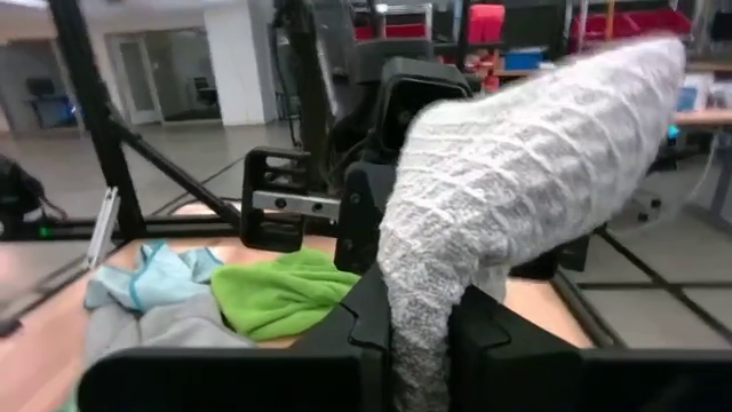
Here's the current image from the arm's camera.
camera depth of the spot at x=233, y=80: 539 cm
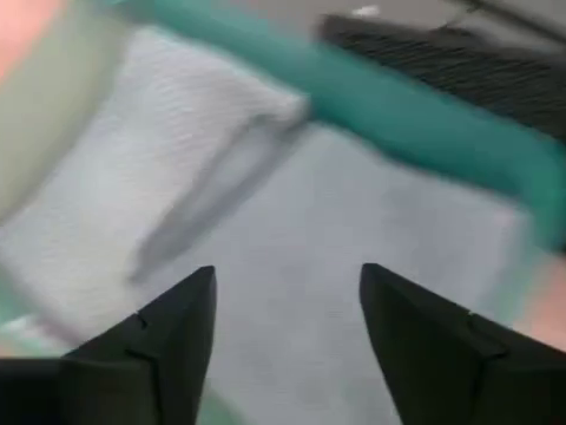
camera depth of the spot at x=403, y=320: 8 cm
